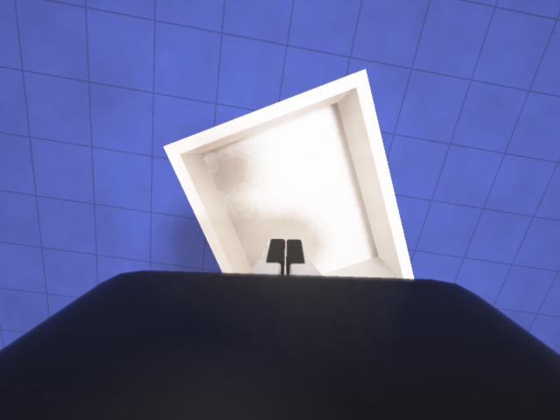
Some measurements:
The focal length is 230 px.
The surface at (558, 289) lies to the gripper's right.
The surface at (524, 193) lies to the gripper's right.
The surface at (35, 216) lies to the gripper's left.
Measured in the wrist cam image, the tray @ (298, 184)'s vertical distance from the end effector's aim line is 37mm up.
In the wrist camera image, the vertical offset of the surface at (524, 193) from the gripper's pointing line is 28mm up.
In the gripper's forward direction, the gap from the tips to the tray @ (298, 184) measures 47mm.
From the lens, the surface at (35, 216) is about 192mm away.
